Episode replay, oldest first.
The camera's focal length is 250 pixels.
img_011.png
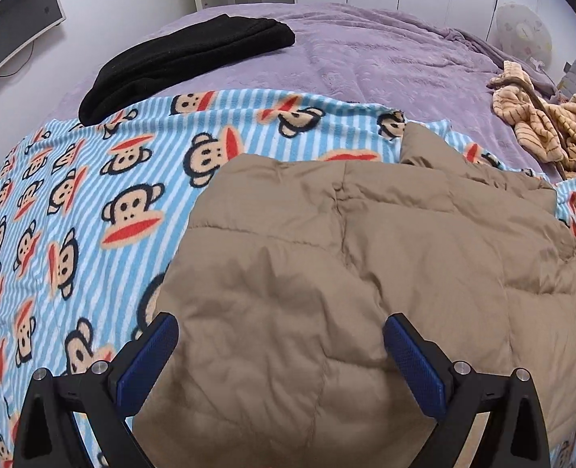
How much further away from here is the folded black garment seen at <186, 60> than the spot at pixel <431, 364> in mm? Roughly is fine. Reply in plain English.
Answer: It's 281 millimeters deeper.
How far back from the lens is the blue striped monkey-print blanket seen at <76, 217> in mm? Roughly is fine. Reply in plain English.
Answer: Roughly 209 millimeters from the viewpoint.
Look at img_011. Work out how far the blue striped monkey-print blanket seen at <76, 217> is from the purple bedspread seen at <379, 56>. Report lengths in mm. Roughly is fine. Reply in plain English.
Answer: Around 622 millimeters.
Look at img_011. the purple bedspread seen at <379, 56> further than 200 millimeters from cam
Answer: yes
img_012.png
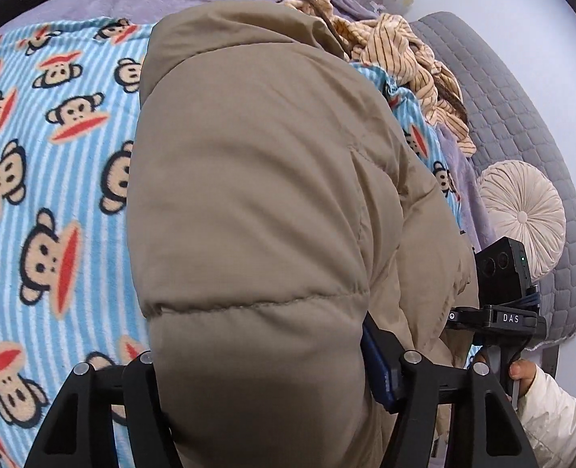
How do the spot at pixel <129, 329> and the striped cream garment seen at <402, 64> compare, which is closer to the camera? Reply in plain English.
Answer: Should be the spot at pixel <129, 329>.
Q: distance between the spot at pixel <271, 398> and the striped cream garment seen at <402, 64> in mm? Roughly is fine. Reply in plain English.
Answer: Straight line: 586 millimeters.
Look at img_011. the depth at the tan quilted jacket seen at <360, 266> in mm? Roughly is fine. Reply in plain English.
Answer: Roughly 131 millimeters.
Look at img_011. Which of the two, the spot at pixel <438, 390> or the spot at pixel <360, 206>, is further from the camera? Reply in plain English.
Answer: Looks like the spot at pixel <360, 206>.
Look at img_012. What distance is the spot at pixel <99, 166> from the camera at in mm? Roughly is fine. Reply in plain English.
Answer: 181 millimeters.
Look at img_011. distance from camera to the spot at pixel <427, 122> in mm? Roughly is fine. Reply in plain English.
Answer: The spot at pixel <427, 122> sits about 314 millimeters away.
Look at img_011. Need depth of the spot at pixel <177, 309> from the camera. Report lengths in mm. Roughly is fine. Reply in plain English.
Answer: Roughly 127 millimeters.
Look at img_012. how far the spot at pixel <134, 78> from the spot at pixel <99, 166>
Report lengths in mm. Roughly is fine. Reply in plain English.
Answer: ~145 millimeters
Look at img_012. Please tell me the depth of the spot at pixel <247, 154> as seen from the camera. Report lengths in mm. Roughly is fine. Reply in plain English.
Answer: The spot at pixel <247, 154> sits about 81 millimeters away.
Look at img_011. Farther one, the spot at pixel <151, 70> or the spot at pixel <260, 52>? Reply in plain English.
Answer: The spot at pixel <260, 52> is farther.
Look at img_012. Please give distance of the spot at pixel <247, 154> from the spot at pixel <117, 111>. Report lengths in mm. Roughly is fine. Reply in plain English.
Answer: Estimated: 241 millimeters.
